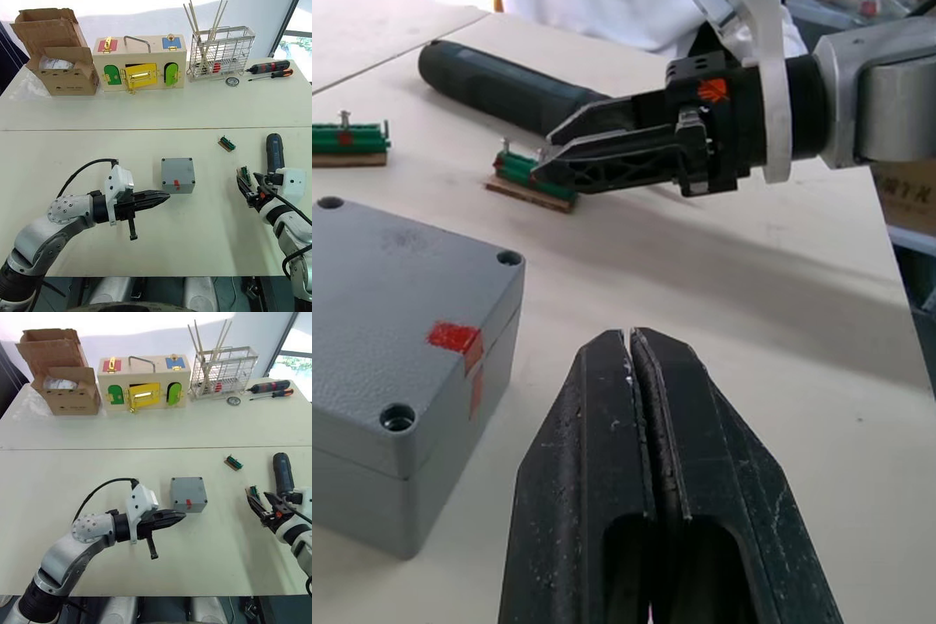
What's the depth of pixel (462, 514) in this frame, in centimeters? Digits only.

16.2

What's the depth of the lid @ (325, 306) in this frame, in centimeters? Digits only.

13.6

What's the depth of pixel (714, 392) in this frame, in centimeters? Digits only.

7.6

